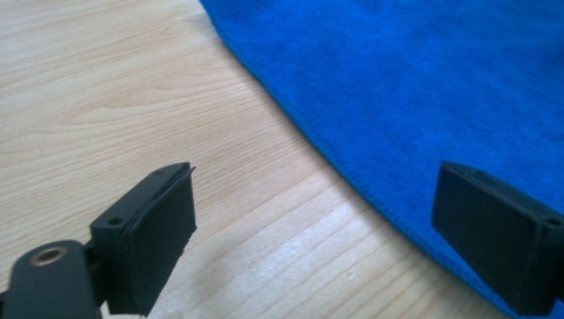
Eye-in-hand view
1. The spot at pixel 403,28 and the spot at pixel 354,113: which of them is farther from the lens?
Ranking the spot at pixel 403,28 and the spot at pixel 354,113 by depth, the farther comes out as the spot at pixel 403,28.
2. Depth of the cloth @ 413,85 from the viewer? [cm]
The distance from the camera to the cloth @ 413,85 comes out to 18.5 centimetres.
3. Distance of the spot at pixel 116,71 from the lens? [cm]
Along the camera's viewing axis, the spot at pixel 116,71 is 18.3 centimetres out.
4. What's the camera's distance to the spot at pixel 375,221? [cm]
From where the picture was taken, the spot at pixel 375,221 is about 13.6 centimetres away.
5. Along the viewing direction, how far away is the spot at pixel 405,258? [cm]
The spot at pixel 405,258 lies at roughly 12.7 centimetres from the camera.
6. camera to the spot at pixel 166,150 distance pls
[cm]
The depth of the spot at pixel 166,150 is 15.2 centimetres.
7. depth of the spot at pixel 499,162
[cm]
Relative to the camera, the spot at pixel 499,162 sits at a depth of 15.7 centimetres.
